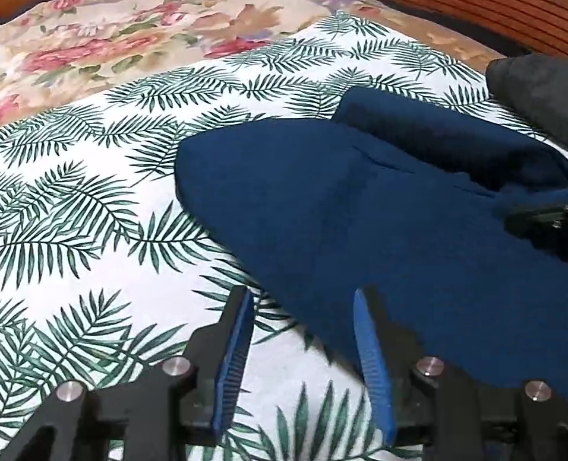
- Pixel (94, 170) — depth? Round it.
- 0.35 metres
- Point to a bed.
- (12, 224)
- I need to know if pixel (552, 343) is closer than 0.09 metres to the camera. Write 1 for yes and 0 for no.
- 0
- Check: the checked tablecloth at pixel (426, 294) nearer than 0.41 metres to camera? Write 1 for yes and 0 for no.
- I can't see the checked tablecloth here.
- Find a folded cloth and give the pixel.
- (565, 105)
